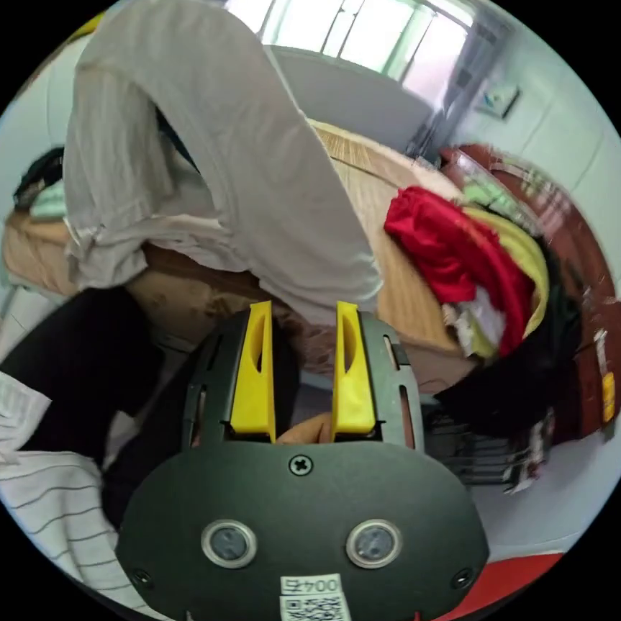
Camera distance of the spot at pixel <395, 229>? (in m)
0.483
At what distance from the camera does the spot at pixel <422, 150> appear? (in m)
1.670
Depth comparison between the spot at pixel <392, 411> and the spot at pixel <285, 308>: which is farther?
spot at pixel <285, 308>
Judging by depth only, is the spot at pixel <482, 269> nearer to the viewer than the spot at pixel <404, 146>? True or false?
true
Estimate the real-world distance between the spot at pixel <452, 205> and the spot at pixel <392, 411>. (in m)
0.623
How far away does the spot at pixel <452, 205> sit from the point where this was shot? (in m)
0.441
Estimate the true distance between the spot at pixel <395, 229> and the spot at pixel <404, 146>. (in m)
2.258
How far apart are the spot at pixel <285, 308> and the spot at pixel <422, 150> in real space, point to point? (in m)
2.643
